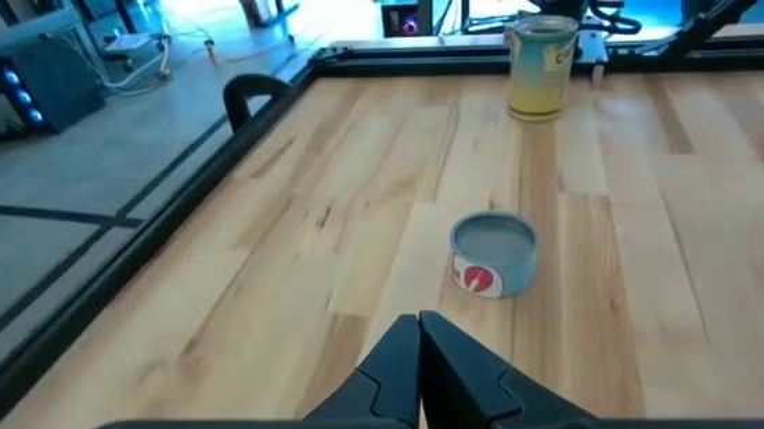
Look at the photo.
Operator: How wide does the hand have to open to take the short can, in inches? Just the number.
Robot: 2.3
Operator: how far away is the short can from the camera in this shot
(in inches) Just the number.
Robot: 13.1
